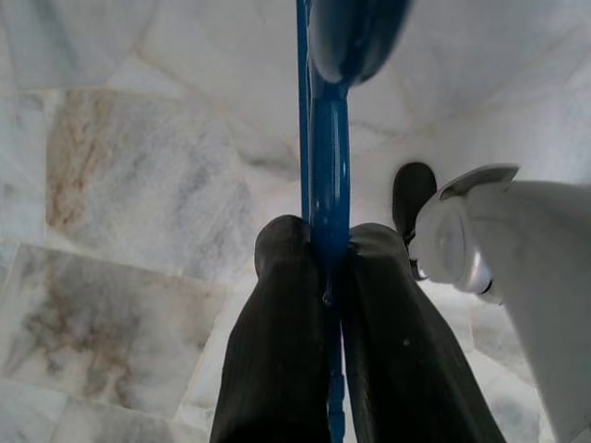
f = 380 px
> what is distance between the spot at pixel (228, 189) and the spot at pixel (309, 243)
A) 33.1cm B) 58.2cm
B) 58.2cm
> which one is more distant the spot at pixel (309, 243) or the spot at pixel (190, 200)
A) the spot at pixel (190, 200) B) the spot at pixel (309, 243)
A) the spot at pixel (190, 200)
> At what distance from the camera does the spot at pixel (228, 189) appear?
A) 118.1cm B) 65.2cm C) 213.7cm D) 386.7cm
B) 65.2cm
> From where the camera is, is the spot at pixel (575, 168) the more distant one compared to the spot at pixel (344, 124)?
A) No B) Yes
B) Yes
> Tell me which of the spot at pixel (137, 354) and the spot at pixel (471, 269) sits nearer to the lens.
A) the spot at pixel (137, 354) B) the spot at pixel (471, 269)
B) the spot at pixel (471, 269)
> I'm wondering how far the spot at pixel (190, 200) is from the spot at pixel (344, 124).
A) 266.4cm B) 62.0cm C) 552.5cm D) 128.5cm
B) 62.0cm
